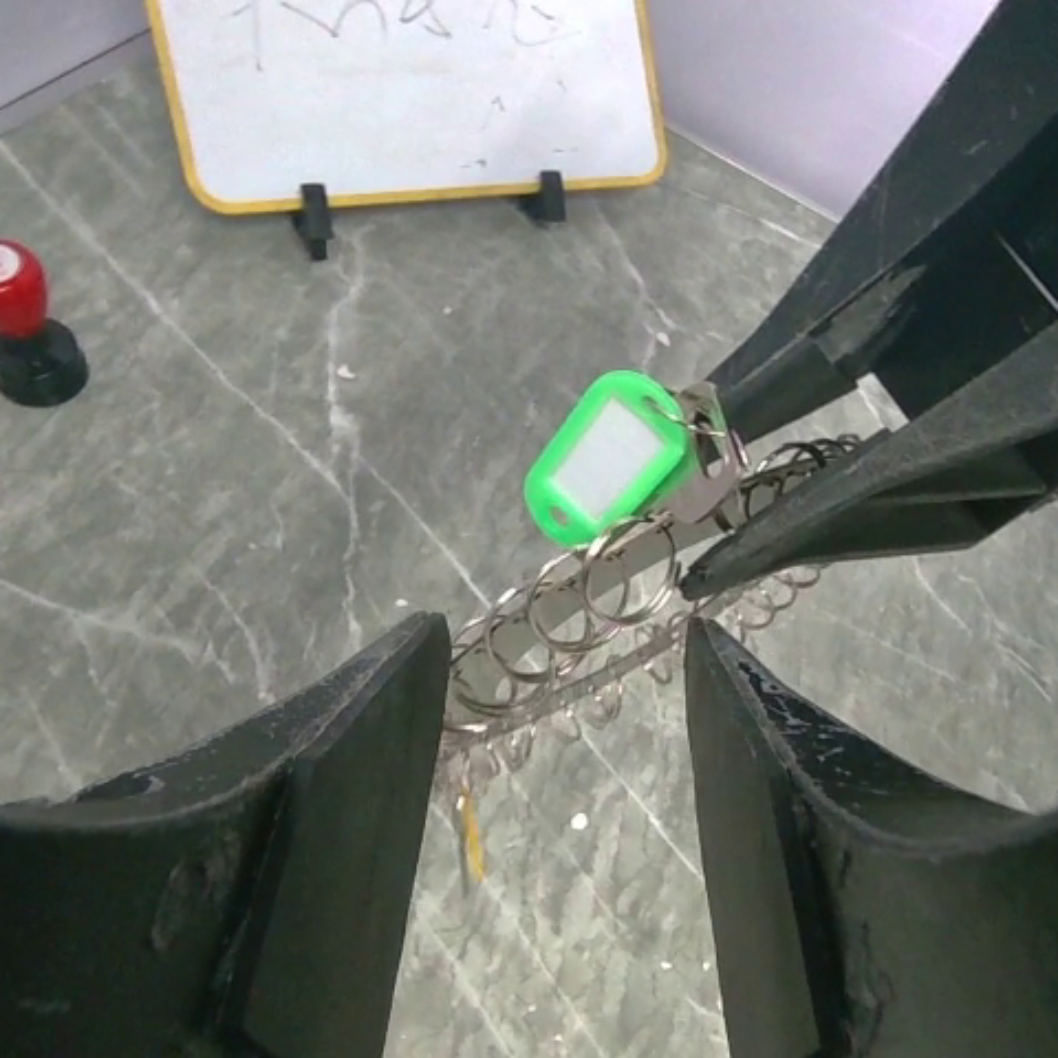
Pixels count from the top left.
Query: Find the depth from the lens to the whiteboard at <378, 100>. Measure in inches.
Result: 19.7 in
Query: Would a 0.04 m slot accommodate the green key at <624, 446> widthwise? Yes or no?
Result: yes
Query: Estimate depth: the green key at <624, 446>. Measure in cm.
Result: 16.1 cm
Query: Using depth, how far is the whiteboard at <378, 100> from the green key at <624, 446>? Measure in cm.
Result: 43.5 cm
